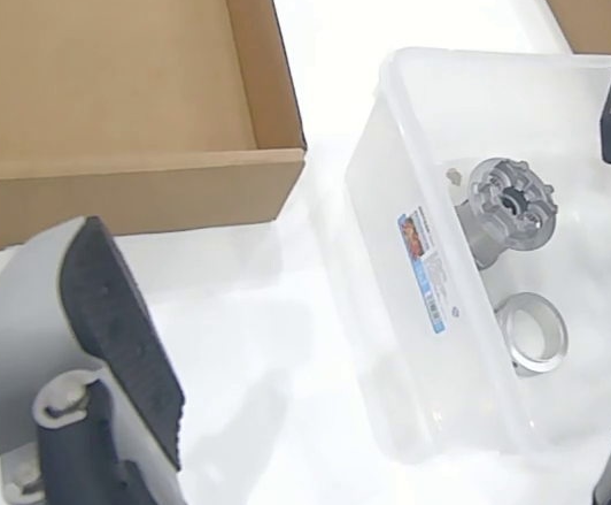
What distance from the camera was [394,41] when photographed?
39.8 centimetres

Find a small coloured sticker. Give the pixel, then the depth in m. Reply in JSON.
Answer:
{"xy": [426, 253], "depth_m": 0.260}

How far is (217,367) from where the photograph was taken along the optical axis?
0.278m

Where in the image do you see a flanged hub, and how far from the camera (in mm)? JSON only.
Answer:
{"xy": [511, 198], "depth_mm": 300}

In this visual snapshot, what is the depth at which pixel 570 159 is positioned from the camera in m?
0.411

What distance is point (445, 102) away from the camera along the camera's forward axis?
30.6cm

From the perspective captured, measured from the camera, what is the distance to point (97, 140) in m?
0.302

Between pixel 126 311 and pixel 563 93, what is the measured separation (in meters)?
0.326

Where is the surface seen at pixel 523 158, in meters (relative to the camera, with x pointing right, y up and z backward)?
(0.164, 0.071, -0.400)

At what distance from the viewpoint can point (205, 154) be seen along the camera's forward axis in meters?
0.239

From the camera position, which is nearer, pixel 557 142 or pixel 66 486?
pixel 66 486

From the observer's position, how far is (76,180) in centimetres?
22.6

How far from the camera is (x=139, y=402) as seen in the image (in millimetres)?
96

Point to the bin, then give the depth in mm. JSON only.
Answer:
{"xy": [389, 375], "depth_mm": 301}

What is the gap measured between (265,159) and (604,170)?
306 mm

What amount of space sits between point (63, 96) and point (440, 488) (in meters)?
0.292

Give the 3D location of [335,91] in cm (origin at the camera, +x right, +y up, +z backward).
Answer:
(2.0, 10.8, -36.5)

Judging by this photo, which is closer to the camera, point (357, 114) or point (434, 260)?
point (434, 260)

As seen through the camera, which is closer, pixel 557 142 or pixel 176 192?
pixel 176 192

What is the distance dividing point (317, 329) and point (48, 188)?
14.8 centimetres
